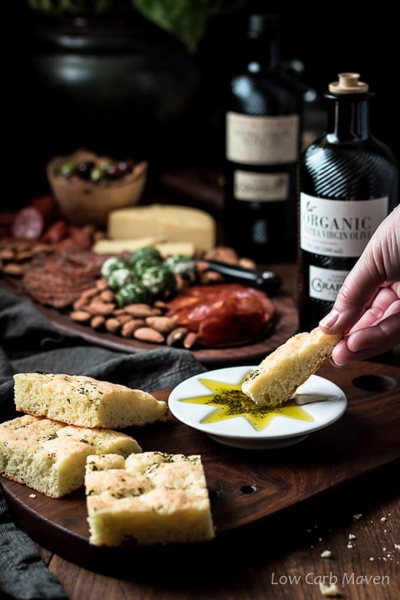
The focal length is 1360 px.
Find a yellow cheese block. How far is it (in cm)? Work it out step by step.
Pixel: (164, 225)
Edge pixels: (108, 220), (215, 229)
Apparent span = sqrt((215 - 108)^2 + (229 - 220)^2) = 107 px
Physical span ≈ 11.5 cm
Depth = focal length * physical span / apparent span = 1360 * 11.5 / 107 = 146.2 cm
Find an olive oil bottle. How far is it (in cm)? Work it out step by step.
Pixel: (261, 150)
Edge pixels: (261, 14), (261, 260)
Apparent span = 260 - 14 = 246 px
Physical span ≈ 24.7 cm
Depth = focal length * physical span / apparent span = 1360 * 24.7 / 246 = 136.6 cm
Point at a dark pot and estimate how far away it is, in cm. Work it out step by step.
Pixel: (109, 89)
Edge pixels: (26, 72), (195, 108)
Apparent span = sqrt((195 - 26)^2 + (108 - 72)^2) = 173 px
Physical span ≈ 19.8 cm
Depth = focal length * physical span / apparent span = 1360 * 19.8 / 173 = 155.7 cm
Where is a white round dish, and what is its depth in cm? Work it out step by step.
Pixel: (241, 425)
Edge pixels: (169, 407), (341, 415)
Apparent span = sqrt((341 - 169)^2 + (415 - 407)^2) = 172 px
Physical span ≈ 12.4 cm
Depth = focal length * physical span / apparent span = 1360 * 12.4 / 172 = 98.0 cm
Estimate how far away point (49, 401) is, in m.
0.991
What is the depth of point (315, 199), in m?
1.115
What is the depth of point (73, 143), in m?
1.588
